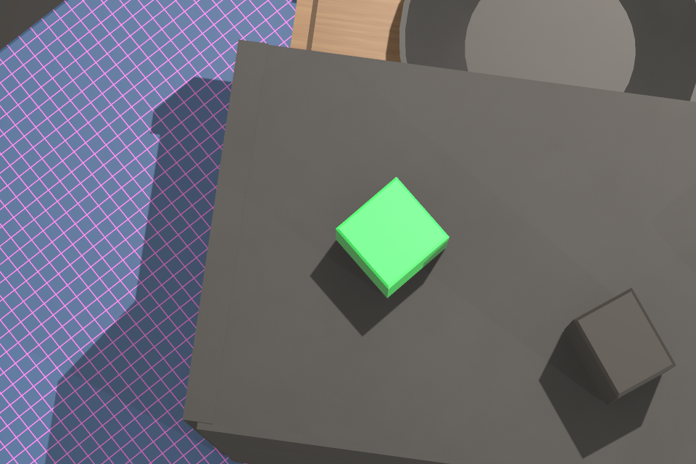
What depth does the camera see the spot at pixel <412, 4> at?
115.5 cm
What's the range from the camera to the cube near <391, 237>?
104.0 cm
How far is the block near <619, 346> from where the picture was taken?
102.2 cm
The spot at pixel <291, 131> and the spot at pixel <212, 141>: how much farther off is the second one?
35.5 cm
Estimate depth: the spot at pixel <391, 362>.
106.9 cm
What's the z-distance of the spot at pixel <486, 236> from the camera?
107.7 cm
The spot at pixel <296, 462>: less than 80 cm from camera? Reply YES or NO.
NO
